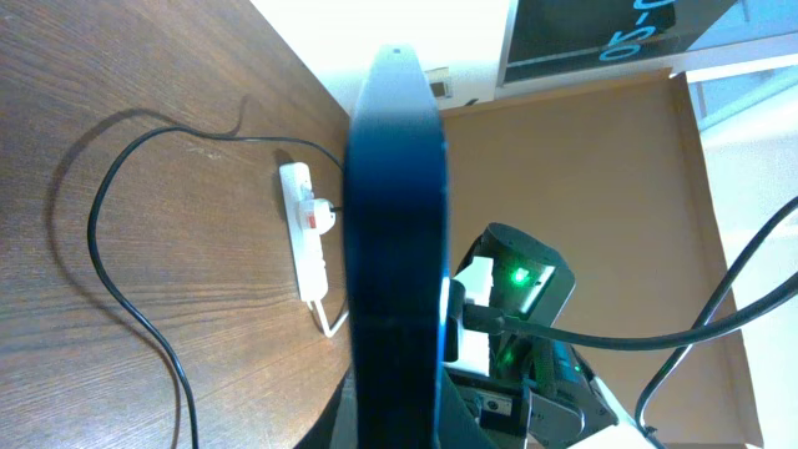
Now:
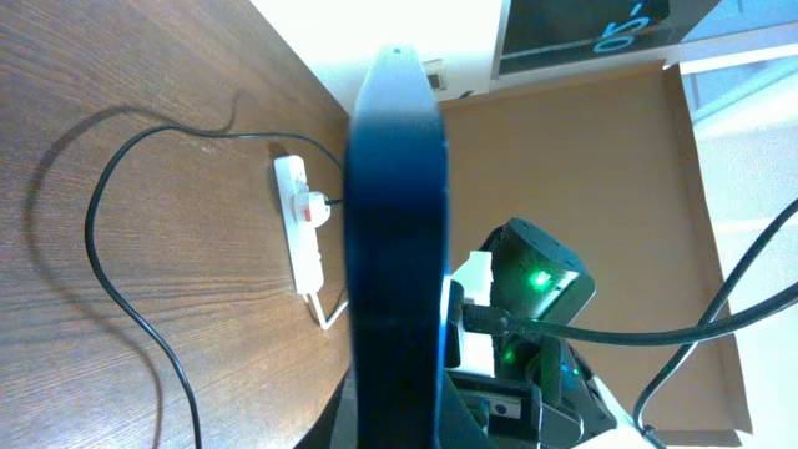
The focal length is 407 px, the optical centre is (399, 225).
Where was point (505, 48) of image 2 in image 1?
[511, 56]
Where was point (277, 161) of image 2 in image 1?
[282, 168]
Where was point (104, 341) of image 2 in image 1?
[108, 348]
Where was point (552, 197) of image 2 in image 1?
[558, 205]
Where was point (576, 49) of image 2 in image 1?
[582, 57]
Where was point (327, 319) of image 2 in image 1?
[331, 327]
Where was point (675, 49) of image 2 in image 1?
[681, 57]
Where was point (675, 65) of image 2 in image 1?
[681, 74]
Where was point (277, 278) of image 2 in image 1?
[281, 285]
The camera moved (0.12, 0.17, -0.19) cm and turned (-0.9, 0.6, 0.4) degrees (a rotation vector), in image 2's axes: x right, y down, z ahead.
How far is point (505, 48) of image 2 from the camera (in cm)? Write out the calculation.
In image 1: (511, 56)
Lens distortion: small
Without the rotation = (511, 56) rotated by (0.9, -0.6, -0.4) degrees = (506, 48)
Shift in x = 506 - 505 = 1 px, too small to triangulate
Depth by eye ≈ 84.5 cm
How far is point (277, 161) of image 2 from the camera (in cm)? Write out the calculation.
In image 1: (282, 168)
Lens distortion: small
Without the rotation = (282, 168) rotated by (0.9, -0.6, -0.4) degrees = (277, 162)
Shift in y = 162 - 161 = 1 px, too small to triangulate
Depth by eye ≈ 58.4 cm
